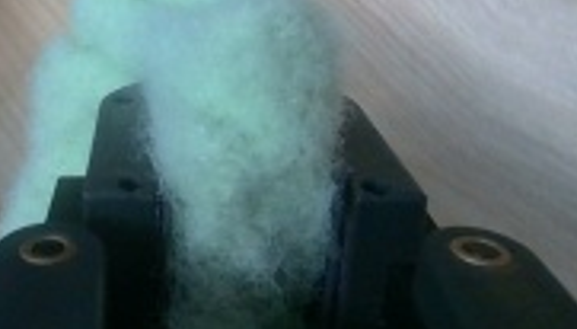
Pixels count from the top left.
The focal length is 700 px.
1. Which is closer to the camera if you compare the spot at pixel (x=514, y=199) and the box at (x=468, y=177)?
no box in view
